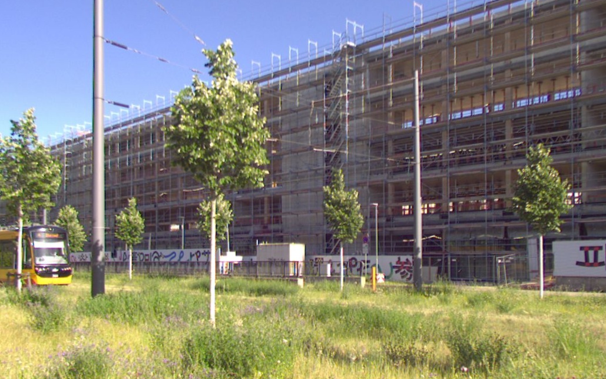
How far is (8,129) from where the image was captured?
18.4 meters

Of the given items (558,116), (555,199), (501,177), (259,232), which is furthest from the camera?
(259,232)

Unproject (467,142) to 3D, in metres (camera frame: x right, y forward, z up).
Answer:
(14.48, 52.73, 3.89)

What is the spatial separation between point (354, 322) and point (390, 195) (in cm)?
4109

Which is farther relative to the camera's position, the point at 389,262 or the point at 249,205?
the point at 249,205

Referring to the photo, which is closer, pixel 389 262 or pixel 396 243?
pixel 389 262

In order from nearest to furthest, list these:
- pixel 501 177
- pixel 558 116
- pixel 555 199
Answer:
1. pixel 555 199
2. pixel 558 116
3. pixel 501 177

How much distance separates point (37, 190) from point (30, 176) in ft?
1.57

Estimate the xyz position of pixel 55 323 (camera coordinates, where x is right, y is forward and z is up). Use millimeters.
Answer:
(-3973, 9188, -2088)

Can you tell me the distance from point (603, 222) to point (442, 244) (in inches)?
493

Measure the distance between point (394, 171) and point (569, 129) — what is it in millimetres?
14297

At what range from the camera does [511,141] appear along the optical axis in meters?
43.4

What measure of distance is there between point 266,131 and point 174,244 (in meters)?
64.7

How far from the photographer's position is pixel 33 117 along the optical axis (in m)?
19.0

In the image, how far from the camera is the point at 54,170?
1885 centimetres

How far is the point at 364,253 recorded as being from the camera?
4743cm

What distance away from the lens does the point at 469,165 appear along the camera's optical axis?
47.2m

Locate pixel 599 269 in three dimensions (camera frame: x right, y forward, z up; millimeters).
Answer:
(16696, 33098, -4376)

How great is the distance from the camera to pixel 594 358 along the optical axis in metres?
8.58

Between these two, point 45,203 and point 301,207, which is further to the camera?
point 301,207

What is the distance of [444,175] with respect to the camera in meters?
46.3

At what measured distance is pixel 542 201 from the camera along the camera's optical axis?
22208 millimetres

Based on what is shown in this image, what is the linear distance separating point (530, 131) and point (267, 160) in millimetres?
41558
